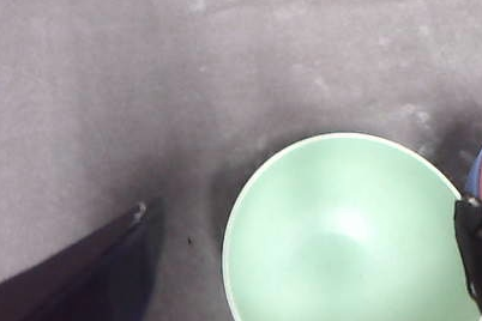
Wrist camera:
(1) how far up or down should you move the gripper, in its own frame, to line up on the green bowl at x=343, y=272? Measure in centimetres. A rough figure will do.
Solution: down 16 centimetres
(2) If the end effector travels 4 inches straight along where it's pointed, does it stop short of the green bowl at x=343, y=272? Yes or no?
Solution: yes
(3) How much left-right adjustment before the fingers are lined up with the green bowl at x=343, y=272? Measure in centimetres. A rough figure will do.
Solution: right 2 centimetres
